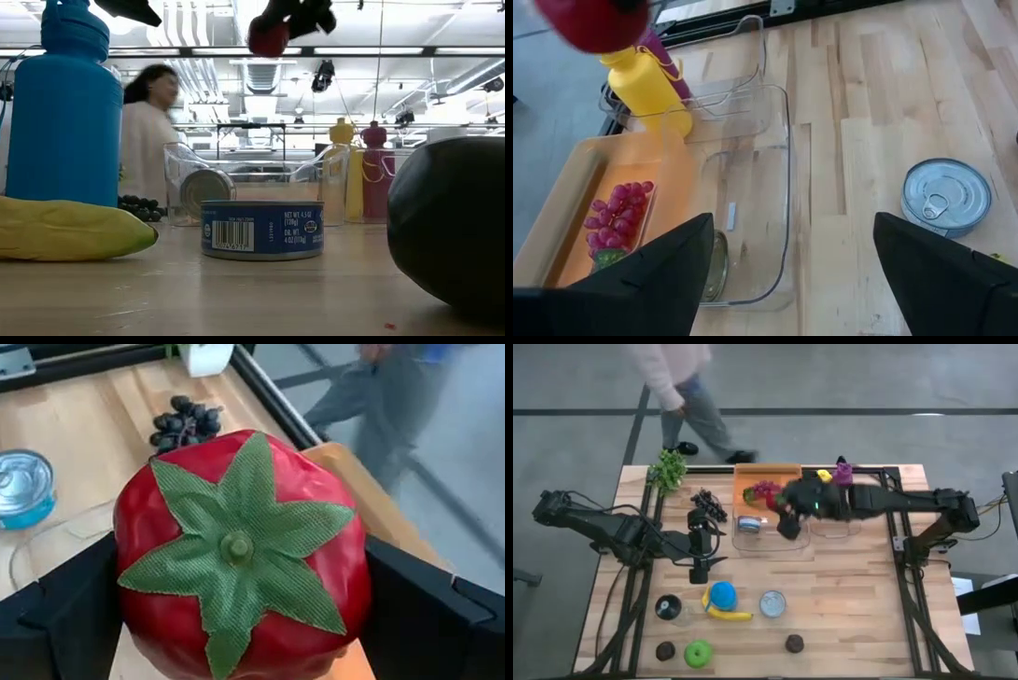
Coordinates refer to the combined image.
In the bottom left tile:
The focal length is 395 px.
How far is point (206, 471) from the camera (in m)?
0.083
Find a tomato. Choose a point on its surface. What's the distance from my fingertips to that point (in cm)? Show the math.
Where the fingertips would meet: at (243, 550), depth ≈ 10.9 cm
Tomato: at (236, 570), depth ≈ 7.7 cm
Forward = object depth - fingertip depth = 7.7 - 10.9 = -3.2 cm
Right of the fingertips ≈ -0.4 cm
Down from the fingertips ≈ -0.1 cm
Total distance = sqrt(forward^2 + right^2 + down^2) = sqrt((-3.2)^2 + (-0.4)^2 + (-0.1)^2) = 3.2 cm
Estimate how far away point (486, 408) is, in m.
2.014
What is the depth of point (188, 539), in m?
0.078
